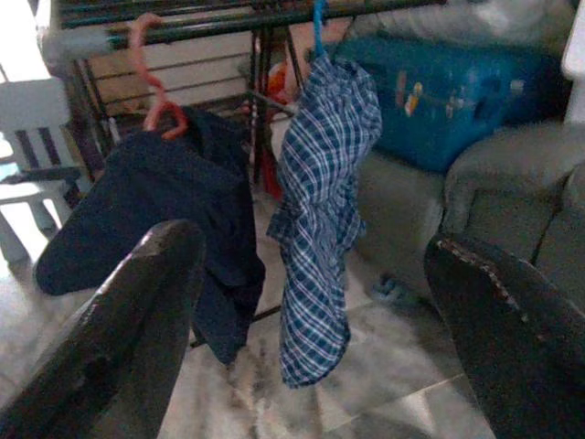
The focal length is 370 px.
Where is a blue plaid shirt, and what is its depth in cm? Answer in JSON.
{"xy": [320, 210], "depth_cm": 44.2}
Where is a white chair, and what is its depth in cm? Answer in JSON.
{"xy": [36, 145], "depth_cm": 131.5}
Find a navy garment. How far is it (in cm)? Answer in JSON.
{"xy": [173, 201], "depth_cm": 36.6}
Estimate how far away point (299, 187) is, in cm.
42.2
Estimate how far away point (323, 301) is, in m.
0.44
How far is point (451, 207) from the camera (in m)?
0.76
